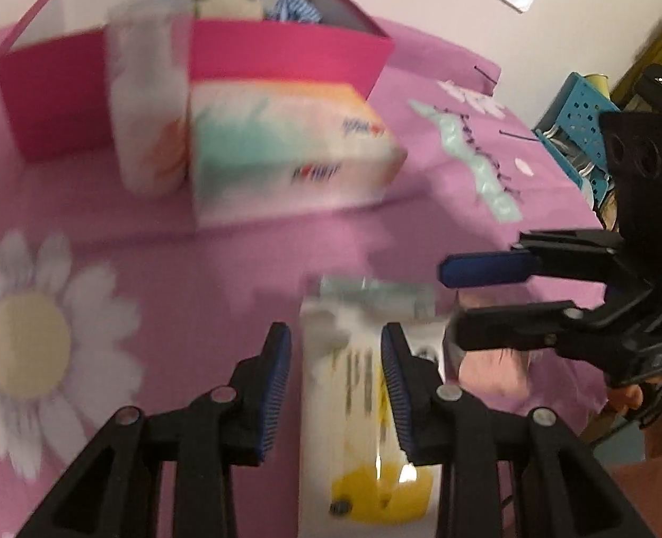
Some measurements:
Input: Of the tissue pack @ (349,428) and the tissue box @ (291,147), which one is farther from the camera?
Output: The tissue box
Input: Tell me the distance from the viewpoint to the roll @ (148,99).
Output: About 12.3 cm
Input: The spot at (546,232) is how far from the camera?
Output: About 16.9 cm
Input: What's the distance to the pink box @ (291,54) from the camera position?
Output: About 18.0 cm
